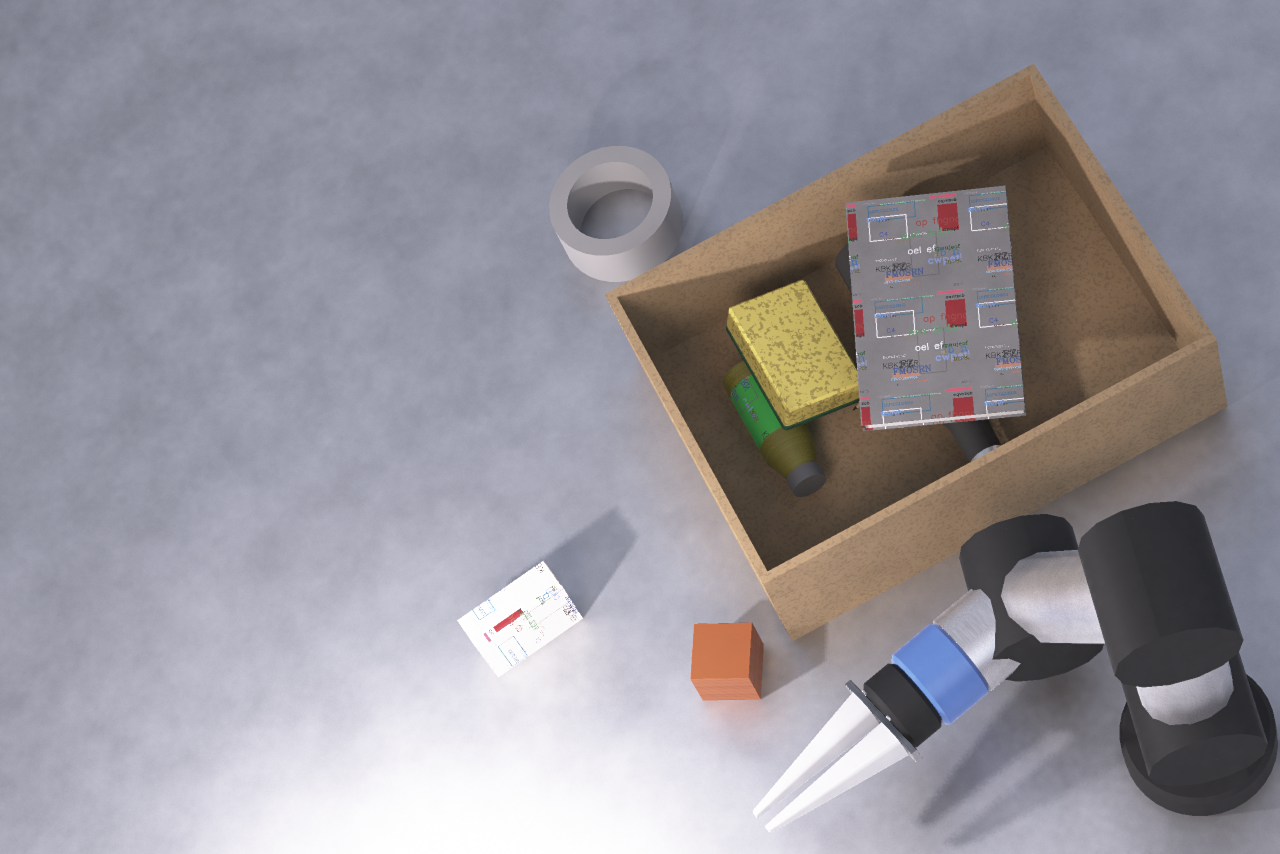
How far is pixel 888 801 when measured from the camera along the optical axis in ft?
8.395

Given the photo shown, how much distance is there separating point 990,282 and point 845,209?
0.162 m

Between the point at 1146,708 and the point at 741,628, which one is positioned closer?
the point at 1146,708

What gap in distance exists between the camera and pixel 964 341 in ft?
8.555

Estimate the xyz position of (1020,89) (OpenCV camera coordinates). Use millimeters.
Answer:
(313, -278, 2686)

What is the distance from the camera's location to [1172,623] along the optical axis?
7.202ft

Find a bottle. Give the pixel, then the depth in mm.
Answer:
(772,438), 2669 mm

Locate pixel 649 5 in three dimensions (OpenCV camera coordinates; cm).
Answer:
(0.9, -37.9, 293.7)

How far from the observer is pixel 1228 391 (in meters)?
2.643

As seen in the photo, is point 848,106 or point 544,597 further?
point 848,106

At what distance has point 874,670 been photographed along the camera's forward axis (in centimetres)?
260.9

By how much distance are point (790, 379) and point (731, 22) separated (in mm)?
413

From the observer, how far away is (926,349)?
8.567 ft

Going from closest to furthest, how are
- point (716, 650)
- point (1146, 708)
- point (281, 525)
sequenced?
point (1146, 708), point (716, 650), point (281, 525)

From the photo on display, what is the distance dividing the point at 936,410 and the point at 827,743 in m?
0.292

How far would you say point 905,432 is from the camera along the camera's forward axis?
2691mm

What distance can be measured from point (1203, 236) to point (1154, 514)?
0.536m

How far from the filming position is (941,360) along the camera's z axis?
2606 mm
